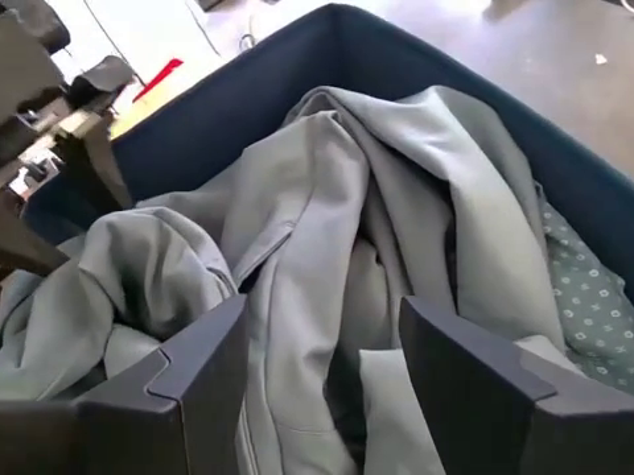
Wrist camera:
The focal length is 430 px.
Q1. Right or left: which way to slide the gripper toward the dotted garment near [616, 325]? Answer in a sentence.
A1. Relative to the gripper, the dotted garment near [616, 325] is on the right.

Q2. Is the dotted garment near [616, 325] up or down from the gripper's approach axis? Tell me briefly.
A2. It's down.

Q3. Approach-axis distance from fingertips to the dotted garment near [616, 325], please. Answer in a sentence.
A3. Moving straight along its axis, the tool tip reaches the level of the dotted garment near [616, 325] after 8.1 centimetres.

